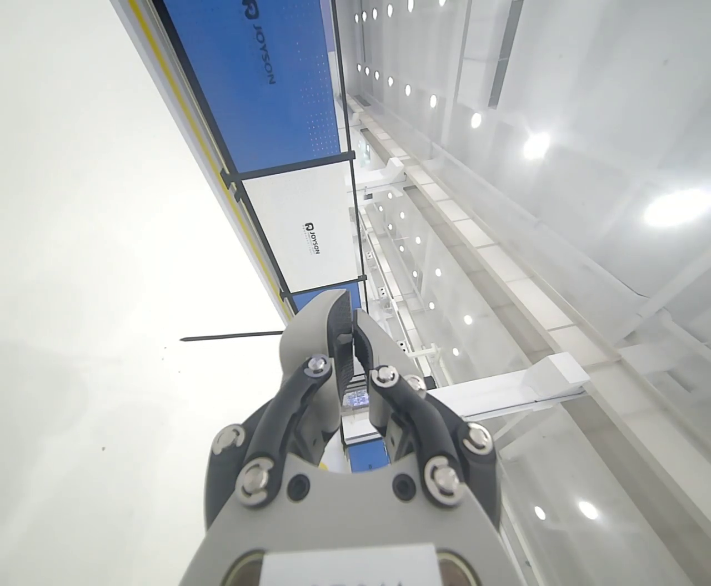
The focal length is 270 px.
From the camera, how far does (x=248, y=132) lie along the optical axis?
191.3cm

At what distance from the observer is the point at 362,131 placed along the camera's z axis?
731.2 cm

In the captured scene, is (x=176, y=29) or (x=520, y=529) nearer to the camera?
(x=176, y=29)

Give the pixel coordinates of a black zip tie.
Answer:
(233,336)

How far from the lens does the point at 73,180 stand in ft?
0.59

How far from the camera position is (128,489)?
174 millimetres

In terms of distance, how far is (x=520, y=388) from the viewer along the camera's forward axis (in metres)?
3.03

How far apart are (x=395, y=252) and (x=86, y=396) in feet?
24.18

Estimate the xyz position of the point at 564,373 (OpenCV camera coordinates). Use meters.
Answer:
(2.163, 0.644, 2.536)

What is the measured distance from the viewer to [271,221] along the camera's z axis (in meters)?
2.18

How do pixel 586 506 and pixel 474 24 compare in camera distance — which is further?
pixel 474 24

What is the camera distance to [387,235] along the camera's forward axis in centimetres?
731.2

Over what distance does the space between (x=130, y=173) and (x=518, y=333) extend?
4.38 m

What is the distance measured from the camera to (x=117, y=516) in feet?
0.53

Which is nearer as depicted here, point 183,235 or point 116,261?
point 116,261

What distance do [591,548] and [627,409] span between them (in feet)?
6.58

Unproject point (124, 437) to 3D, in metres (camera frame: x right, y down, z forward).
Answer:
(-0.167, 0.093, 0.180)

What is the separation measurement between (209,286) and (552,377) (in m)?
3.36
